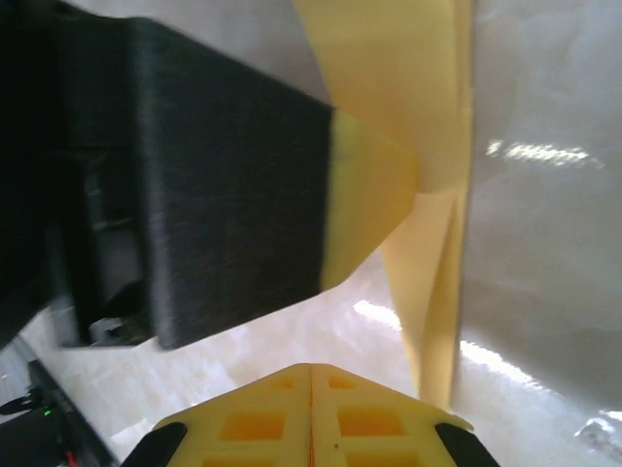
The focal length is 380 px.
1. please estimate depth for pixel [252, 273]
6.5 centimetres
2. What's the z-distance of pixel [369, 40] from the camera?
10.8 centimetres
3. I'd like the distance from the camera to pixel [566, 264].
8.7 centimetres
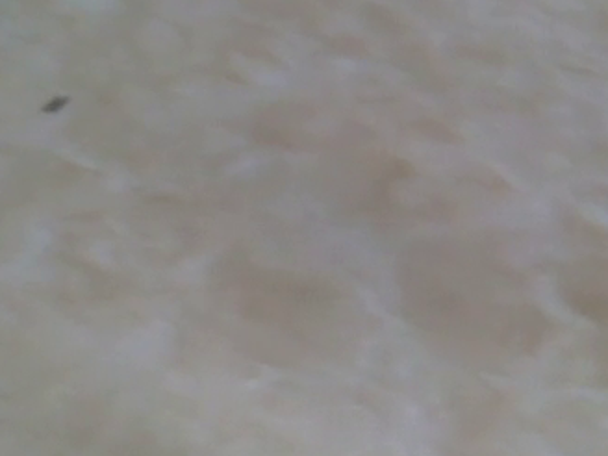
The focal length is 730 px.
4. please estimate depth for pixel [519, 342]
31.7 centimetres
5. What's the z-distance of pixel [505, 401] from the camera?
30.4 centimetres
6. I'd like the distance from the camera to pixel [388, 421].
29.6 centimetres
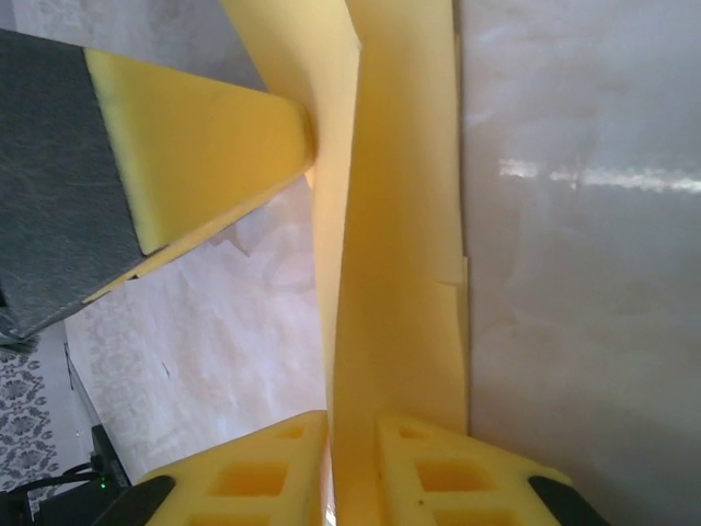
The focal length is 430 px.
7. please estimate depth for pixel [636, 302]
6.0 centimetres
8. What's the z-distance of pixel [539, 327] from the camera?
7.2 centimetres
9. I'd like the distance from the camera to pixel [340, 296].
9.4 centimetres
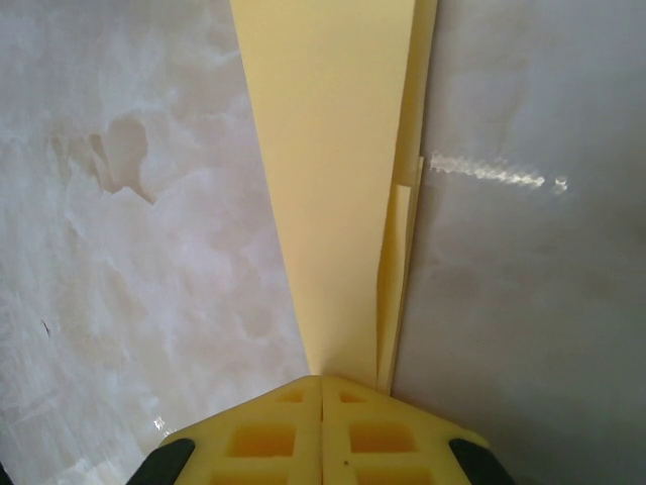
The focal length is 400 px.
10. please estimate depth for pixel [554, 401]
6.4 centimetres
11. What's the z-distance of pixel [246, 161] from the camera?
9.8 centimetres
12. I'd like the distance from the camera to pixel [206, 168].
10.7 centimetres
